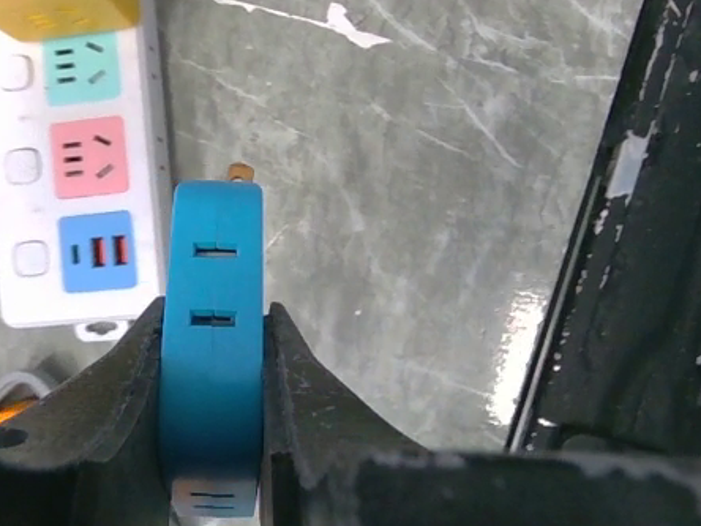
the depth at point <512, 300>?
12.7 inches.
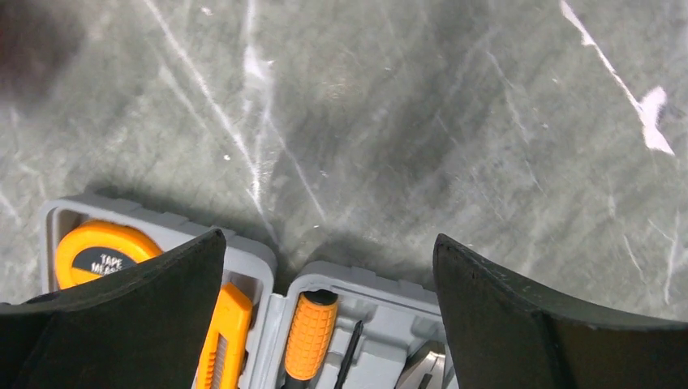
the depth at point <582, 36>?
5.7 inches.
